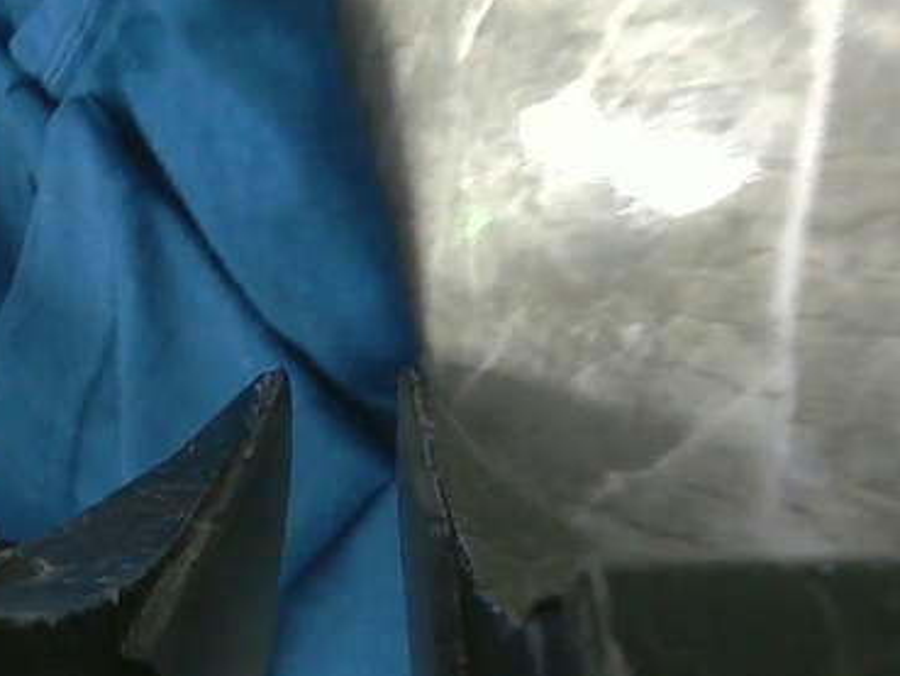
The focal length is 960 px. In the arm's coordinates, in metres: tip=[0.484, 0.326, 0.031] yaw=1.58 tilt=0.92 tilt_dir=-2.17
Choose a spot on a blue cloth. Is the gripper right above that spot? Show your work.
Blue cloth: at (81, 50)
Going straight down, the gripper lands at: (360, 388)
Offset right in the image ≈ -0.063 m
Offset up in the image ≈ 0.046 m
Image right, in the arm's axes = (cos(yaw), sin(yaw)) = (cos(1.58), sin(1.58)) = (-0.009, 1.000)
Image up, in the arm's axes = (-sin(yaw), cos(yaw)) = (-1.000, -0.009)
Move = offset right * image right + offset up * image up = -0.063 * (-0.009, 1.000) + 0.046 * (-1.000, -0.009) = (-0.045, -0.063) m
Target = tip + move = (0.484, 0.326) + (-0.045, -0.063) = (0.439, 0.263) m
Length of the move = sqrt((-0.045)^2 + (-0.063)^2) = 0.077 m
Lined up (within 0.02 m)? 0.077 >= 0.02, so no
